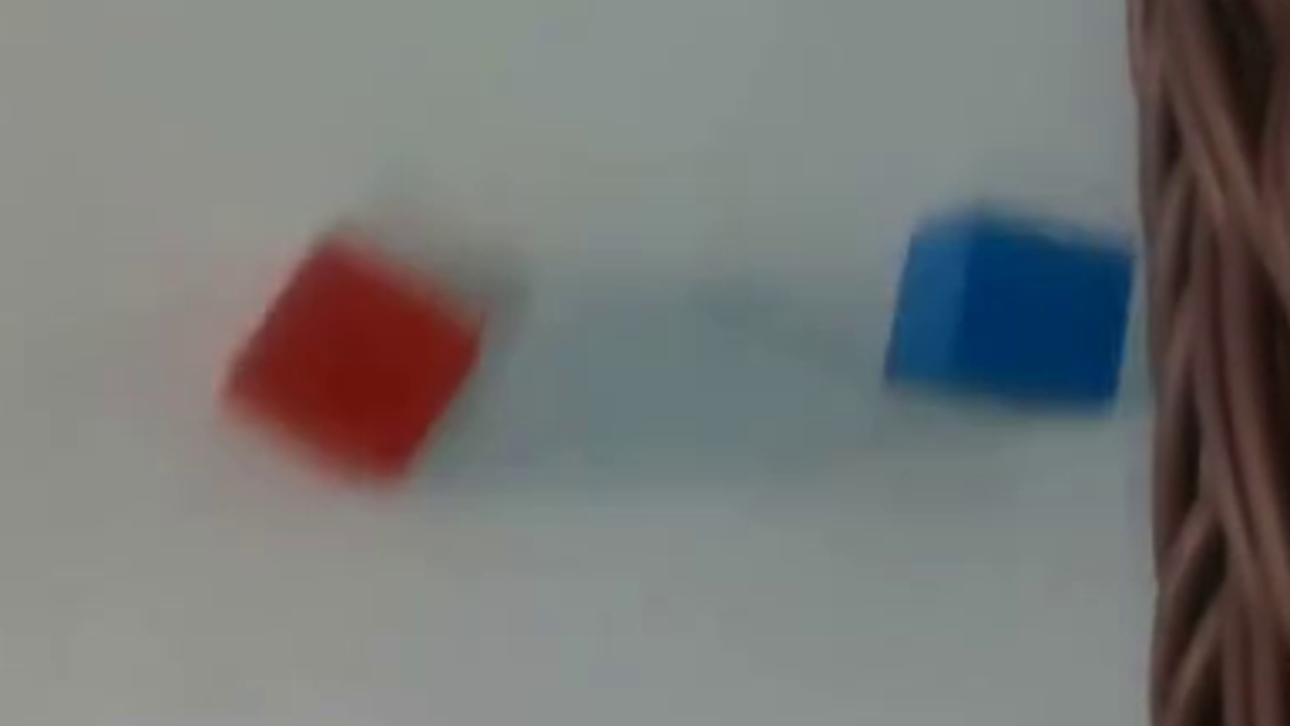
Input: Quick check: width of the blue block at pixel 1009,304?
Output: 0.036 m or so.
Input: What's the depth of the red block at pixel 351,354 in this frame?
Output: 0.294 m or so.
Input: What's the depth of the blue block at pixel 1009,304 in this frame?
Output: The depth is 0.323 m.
